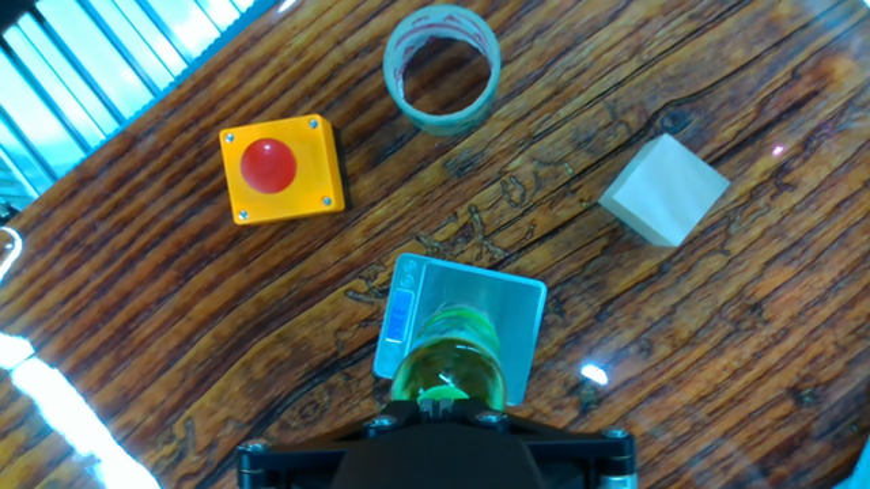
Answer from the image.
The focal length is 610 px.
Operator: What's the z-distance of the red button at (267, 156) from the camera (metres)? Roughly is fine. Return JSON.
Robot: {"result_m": 0.43}
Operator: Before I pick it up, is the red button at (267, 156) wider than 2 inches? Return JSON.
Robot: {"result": false}
